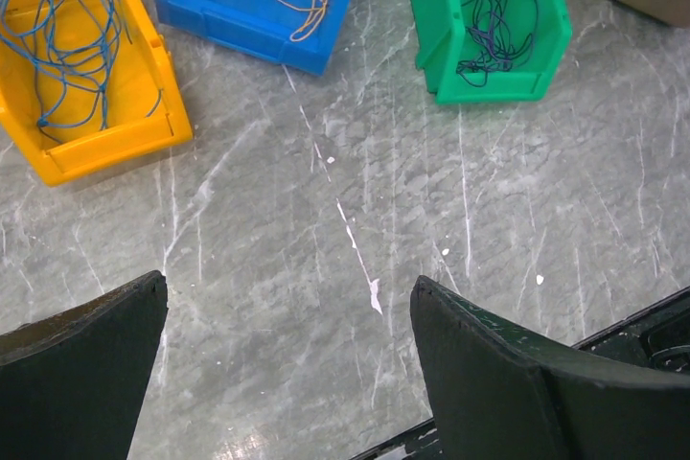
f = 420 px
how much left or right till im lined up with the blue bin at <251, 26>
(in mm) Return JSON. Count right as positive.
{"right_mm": -42}
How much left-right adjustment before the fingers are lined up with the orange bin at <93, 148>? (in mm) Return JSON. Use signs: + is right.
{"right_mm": -159}
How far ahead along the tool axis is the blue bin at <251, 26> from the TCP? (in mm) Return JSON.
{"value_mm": 272}
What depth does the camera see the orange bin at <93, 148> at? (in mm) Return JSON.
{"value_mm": 317}
